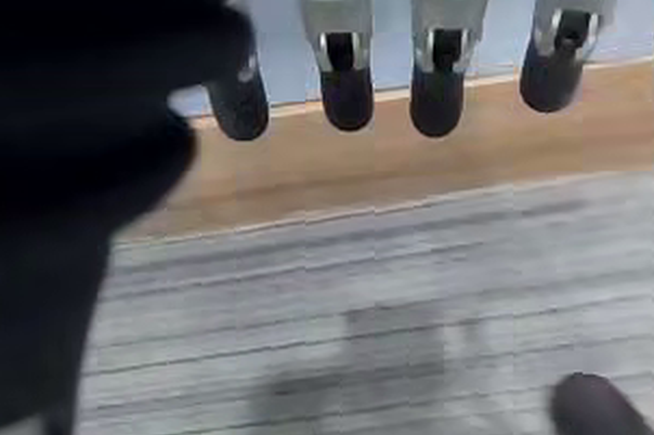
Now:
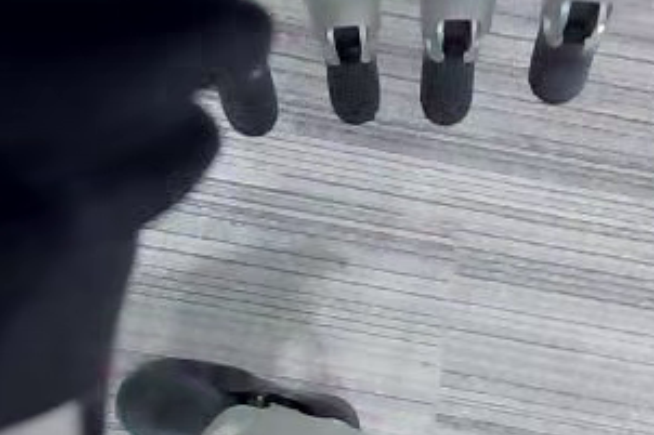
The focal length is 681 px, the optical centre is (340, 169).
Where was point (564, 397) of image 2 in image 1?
out of view
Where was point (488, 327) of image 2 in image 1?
out of view
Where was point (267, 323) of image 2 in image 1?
out of view
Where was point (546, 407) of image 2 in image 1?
out of view
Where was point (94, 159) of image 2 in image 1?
on the gripper
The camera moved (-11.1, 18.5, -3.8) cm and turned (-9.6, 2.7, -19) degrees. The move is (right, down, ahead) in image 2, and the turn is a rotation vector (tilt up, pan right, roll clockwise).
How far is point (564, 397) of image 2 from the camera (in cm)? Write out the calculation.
Match in image 1: out of view, so can't triangulate
Depth ≈ 56.2 cm
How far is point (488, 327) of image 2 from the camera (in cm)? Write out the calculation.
Match in image 1: out of view, so can't triangulate
Depth ≈ 57.0 cm
